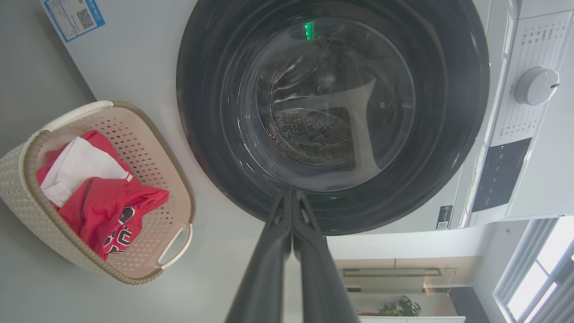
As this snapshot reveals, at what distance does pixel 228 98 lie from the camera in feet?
1.26

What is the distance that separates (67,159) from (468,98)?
1.817ft

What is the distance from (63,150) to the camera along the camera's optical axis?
0.28 meters

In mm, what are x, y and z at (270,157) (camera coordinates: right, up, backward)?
(-35, 28, -451)

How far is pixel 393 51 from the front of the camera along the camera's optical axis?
0.33m

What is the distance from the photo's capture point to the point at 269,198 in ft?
1.45

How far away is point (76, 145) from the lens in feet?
0.96

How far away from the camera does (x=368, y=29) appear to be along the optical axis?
32.7cm

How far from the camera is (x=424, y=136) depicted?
35.4cm

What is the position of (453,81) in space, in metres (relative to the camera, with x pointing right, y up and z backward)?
(0.231, 0.126, -0.299)

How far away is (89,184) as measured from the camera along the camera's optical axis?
294mm

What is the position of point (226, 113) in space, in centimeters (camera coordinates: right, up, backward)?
(-11.0, 10.5, -39.3)

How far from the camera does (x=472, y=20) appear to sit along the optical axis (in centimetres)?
25.6
